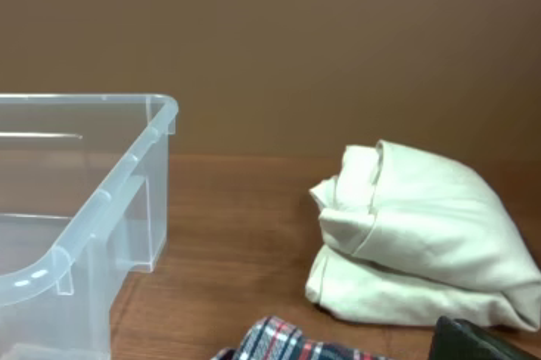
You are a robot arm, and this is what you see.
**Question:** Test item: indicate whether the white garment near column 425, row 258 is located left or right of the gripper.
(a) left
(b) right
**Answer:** b

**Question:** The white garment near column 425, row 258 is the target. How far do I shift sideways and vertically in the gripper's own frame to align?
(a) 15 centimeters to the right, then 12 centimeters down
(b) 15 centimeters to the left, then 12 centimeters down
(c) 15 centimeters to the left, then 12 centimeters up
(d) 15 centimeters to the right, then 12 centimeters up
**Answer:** a

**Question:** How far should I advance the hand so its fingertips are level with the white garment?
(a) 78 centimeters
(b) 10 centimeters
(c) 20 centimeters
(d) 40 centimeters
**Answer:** c

